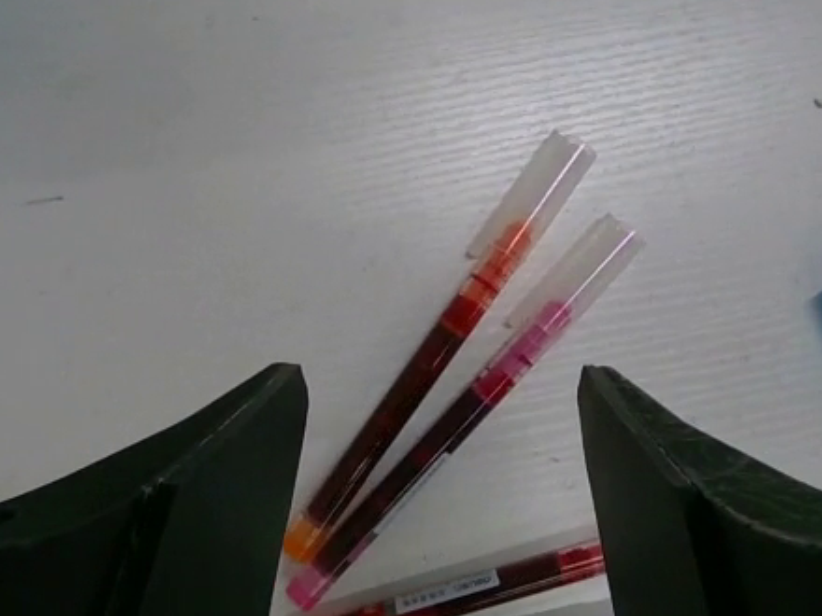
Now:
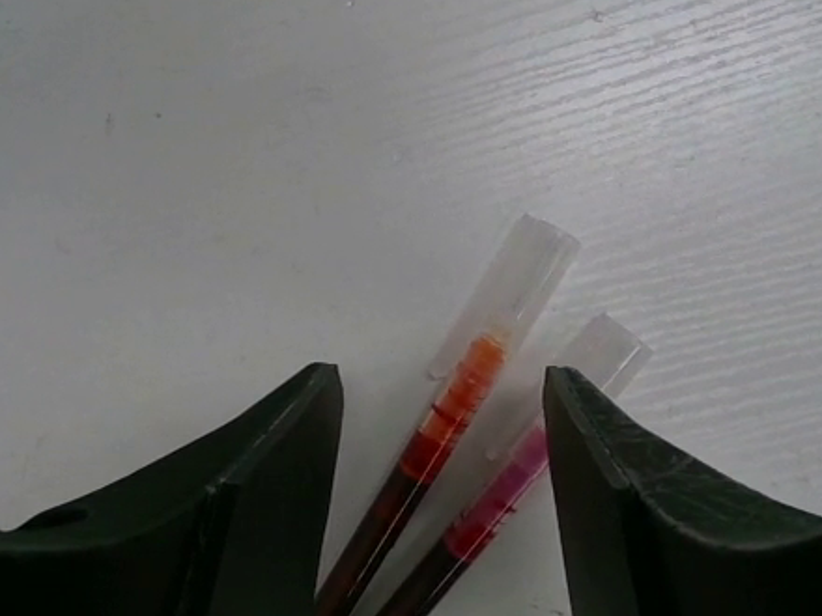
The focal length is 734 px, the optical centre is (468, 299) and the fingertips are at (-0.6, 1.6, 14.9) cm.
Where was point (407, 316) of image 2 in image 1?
[454, 203]
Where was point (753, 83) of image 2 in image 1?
[723, 55]
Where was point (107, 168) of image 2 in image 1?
[204, 58]
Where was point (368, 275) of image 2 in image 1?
[424, 168]
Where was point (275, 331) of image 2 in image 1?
[342, 208]
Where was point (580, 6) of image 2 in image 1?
out of view
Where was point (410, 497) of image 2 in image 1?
[445, 349]
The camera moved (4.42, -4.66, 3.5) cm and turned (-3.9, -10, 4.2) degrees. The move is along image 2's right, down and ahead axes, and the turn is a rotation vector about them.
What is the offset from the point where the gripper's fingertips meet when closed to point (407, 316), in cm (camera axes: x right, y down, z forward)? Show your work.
Match in image 1: (454, 203)
Lens distortion: small
Corrected for the turn = (454, 203) rotated by (3.9, 10, -4.2) degrees = (574, 147)
Parallax in y = 147 - 316 = -169 px
Pixels from centre = 147 - 299 = -152 px
Depth = (focal length · move down - pixels from centre · move ahead) / parallax = (734 · (-4.66) - (-152) · 3.5) / (-169) = (-3420.44 - (-532)) / (-169) = -2888.44 / (-169) = 17.1 cm
Right of the camera = (x - centre x) · depth / focal length = (407 - 468) · 17.1 / 734 = -1.4 cm
Down from the camera = (y - centre y) · depth / focal length = (316 - 299) · 17.1 / 734 = 0.4 cm
Offset = (right, down, depth) - fingertips = (-1.4, 0.4, 17.1) - (-0.6, 1.6, 14.9) = (-0.8, -1.2, 2.2) cm
Between the fingers? no
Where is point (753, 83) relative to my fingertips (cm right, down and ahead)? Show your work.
Match in image 1: (723, 55)
Lens distortion: small
Corrected for the turn = (723, 55) rotated by (3.9, 10, -4.2) degrees = (864, -50)
Parallax in y = -50 - 83 = -133 px
Pixels from centre = -50 - 299 = -349 px
Depth = (focal length · move down - pixels from centre · move ahead) / parallax = (734 · (-4.66) - (-349) · 3.5) / (-133) = (-3420.44 - (-1221.5)) / (-133) = -2198.94 / (-133) = 16.5 cm
Right of the camera = (x - centre x) · depth / focal length = (753 - 468) · 16.5 / 734 = 6.4 cm
Down from the camera = (y - centre y) · depth / focal length = (83 - 299) · 16.5 / 734 = -4.9 cm
Offset = (right, down, depth) - fingertips = (6.4, -4.9, 16.5) - (-0.6, 1.6, 14.9) = (7.0, -6.5, 1.6) cm
Between the fingers? no
